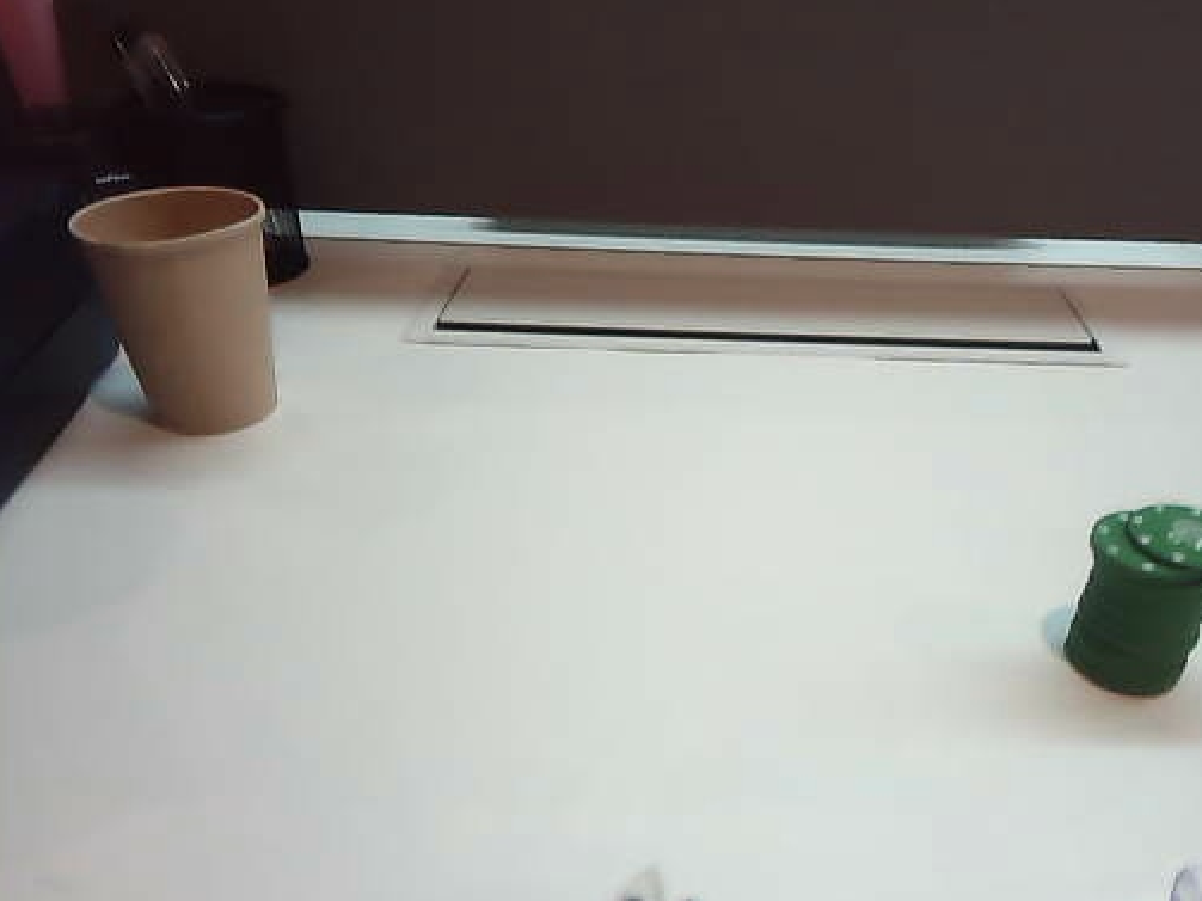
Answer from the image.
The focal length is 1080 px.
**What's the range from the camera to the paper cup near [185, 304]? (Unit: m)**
0.455m

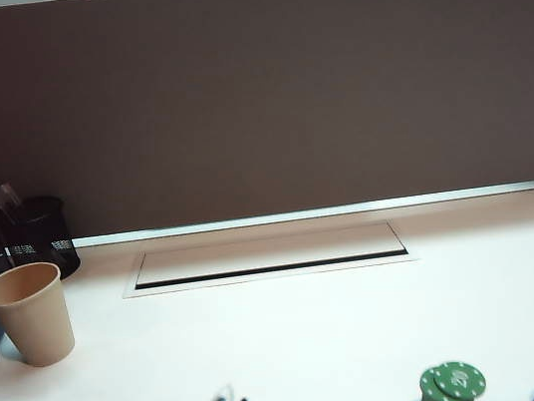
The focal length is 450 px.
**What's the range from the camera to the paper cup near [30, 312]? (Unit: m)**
0.452m

